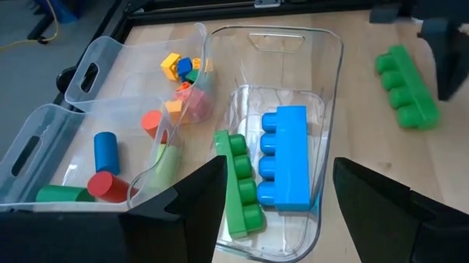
Prompt: To keep a napkin apart from the red cylinder located at (107, 188), which side of the photo, left or right, should it be placed on?
(A) left
(B) right
Response: (B)

Prompt: Which would a vertical shutter slit moving right-to-left across the frame expose first, the yellow block located at (168, 64) or the blue block located at (283, 166)?
(A) the yellow block
(B) the blue block
Response: (B)

Prompt: Which side of the yellow block located at (168, 64) is the green four-stud block located at (409, 96) on, left or right?
(A) right
(B) left
Response: (A)

Prompt: Suppose two copies of the green four-stud block located at (409, 96) slid sideways at the same speed in opposite directions. Which way, right or left, is the one that exits the photo first going?
(A) right
(B) left
Response: (A)

Prompt: Pulling the red cylinder located at (107, 188) to centre it in the picture: is the leading edge its left or right side?
(A) left
(B) right
Response: (B)

